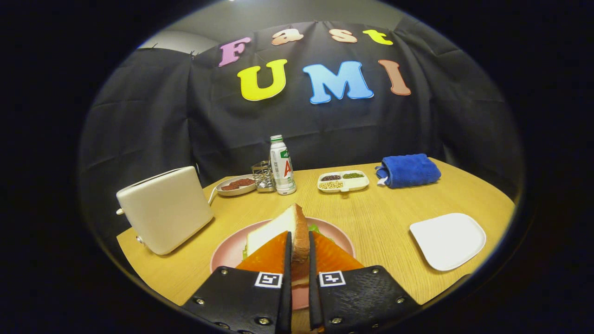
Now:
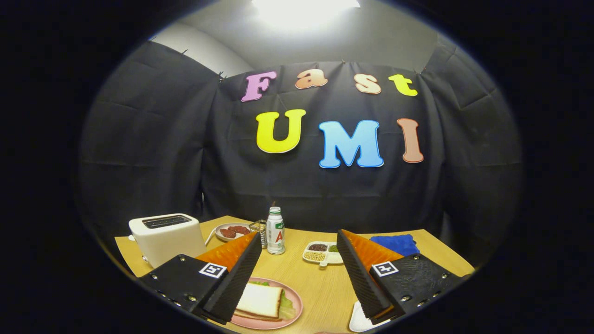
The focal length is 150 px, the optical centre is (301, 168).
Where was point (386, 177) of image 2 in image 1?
[379, 108]
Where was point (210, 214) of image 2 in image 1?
[208, 179]
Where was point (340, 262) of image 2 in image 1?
[363, 186]
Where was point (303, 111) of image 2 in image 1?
[284, 60]
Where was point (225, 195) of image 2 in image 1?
[219, 156]
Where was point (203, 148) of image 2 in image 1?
[187, 118]
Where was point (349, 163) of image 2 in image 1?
[340, 96]
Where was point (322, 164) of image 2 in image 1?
[313, 101]
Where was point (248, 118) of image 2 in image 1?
[229, 77]
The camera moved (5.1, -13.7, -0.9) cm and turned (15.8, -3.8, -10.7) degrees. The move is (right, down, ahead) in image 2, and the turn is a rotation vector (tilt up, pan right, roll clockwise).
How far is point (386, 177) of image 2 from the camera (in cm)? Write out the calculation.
In image 1: (379, 108)
Lens distortion: too large to triangulate
Depth: about 66.7 cm
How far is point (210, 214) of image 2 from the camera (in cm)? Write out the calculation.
In image 1: (208, 179)
Lens distortion: too large to triangulate
Depth: about 85.4 cm
